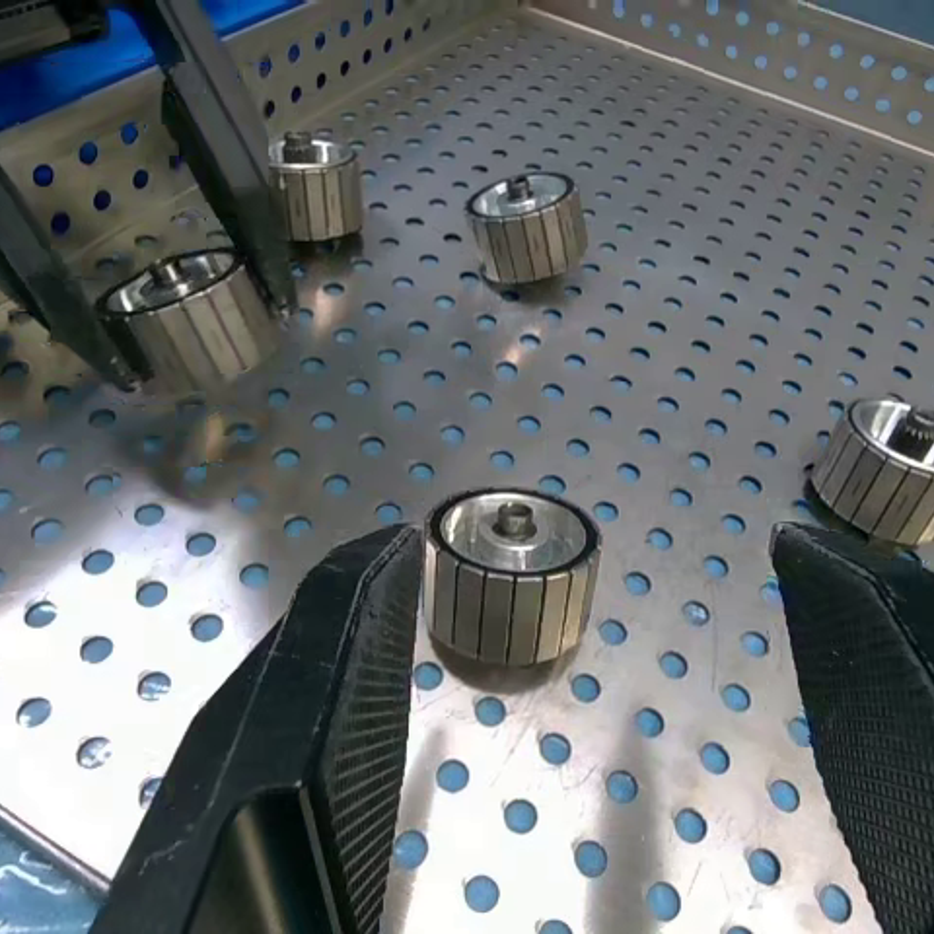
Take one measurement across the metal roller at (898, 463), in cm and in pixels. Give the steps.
True size ≈ 3.4 cm
Endpoints: (860, 527), (931, 411)
Size in the image = √((931 − 860)² + (527 − 411)²) = 136 px
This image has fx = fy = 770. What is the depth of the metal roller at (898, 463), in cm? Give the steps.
Distance from the camera = focal length × true size / size in the image = 770 × 3.4 / 136 = 19.2 cm
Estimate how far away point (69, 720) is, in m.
0.143
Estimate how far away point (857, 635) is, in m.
0.080
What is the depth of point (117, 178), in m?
0.228
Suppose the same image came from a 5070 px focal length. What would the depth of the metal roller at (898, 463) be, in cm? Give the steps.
Distance from the camera = focal length × true size / size in the image = 5070 × 3.4 / 136 = 126.8 cm
